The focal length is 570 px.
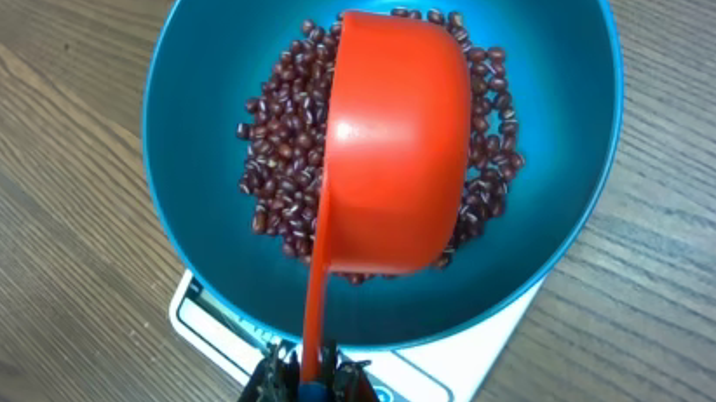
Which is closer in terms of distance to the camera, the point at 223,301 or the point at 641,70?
the point at 223,301

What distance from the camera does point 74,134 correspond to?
35.1 cm

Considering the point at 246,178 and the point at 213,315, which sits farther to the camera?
the point at 213,315

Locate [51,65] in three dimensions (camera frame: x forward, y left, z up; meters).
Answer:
(0.362, 0.205, 0.091)

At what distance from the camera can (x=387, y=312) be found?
0.711ft

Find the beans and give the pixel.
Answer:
(279,134)

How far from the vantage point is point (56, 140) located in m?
0.355

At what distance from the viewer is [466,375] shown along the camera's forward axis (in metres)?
0.249

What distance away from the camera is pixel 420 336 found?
0.590 ft

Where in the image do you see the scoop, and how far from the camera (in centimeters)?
(394, 143), 14.6 centimeters

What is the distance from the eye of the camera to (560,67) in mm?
206

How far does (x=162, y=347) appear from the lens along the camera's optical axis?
317 mm

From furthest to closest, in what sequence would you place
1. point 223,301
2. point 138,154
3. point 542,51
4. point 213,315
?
point 138,154, point 213,315, point 542,51, point 223,301

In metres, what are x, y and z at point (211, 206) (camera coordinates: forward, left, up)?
(0.228, 0.060, -0.002)

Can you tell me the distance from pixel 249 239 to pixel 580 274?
0.485 feet

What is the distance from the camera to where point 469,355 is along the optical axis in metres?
0.249

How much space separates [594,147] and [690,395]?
13.5cm

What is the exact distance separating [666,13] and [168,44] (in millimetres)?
220

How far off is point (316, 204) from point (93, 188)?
0.595ft
